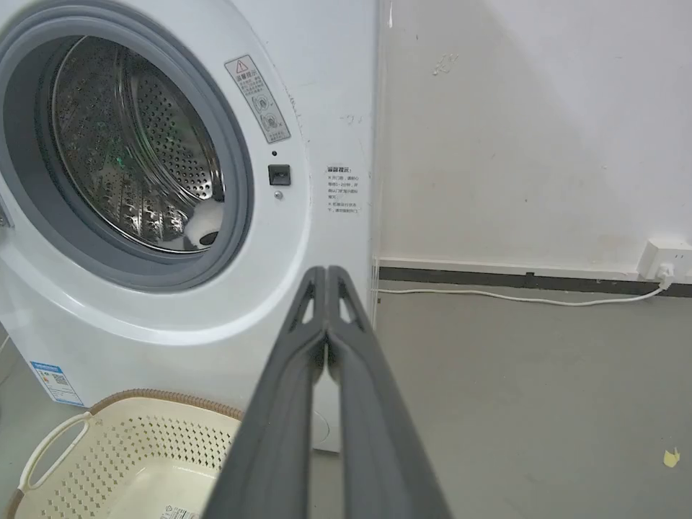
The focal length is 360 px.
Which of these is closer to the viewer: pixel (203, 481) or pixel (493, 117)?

Pixel (203, 481).

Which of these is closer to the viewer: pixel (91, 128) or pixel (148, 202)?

Pixel (91, 128).

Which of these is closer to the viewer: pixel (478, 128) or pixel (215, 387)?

Pixel (215, 387).

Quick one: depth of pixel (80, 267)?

49.2cm.

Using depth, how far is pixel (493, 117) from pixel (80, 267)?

85.3cm.

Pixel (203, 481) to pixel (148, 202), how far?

50.5cm.

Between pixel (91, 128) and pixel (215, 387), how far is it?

46.6cm.

